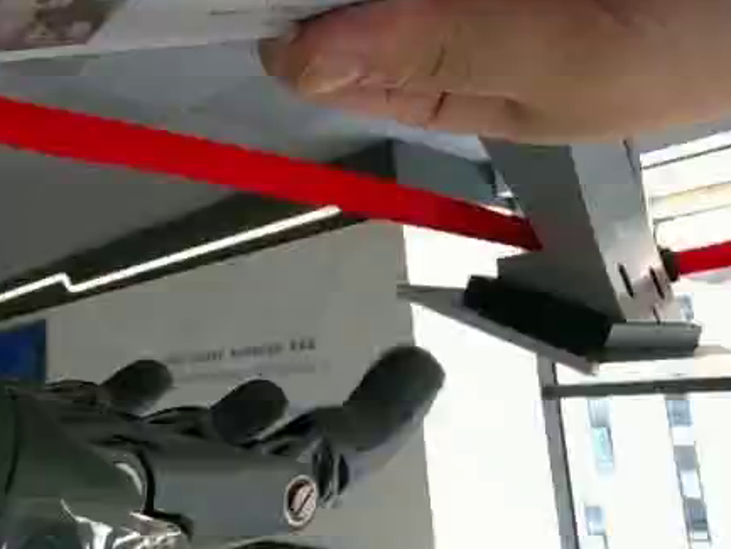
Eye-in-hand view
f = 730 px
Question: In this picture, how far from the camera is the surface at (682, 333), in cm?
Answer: 115.1 centimeters

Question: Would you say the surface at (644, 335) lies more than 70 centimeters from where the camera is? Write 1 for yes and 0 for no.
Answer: 1

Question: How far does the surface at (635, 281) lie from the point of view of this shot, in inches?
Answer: 43.8 inches

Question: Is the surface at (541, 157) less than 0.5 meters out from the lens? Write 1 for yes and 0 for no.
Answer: 0

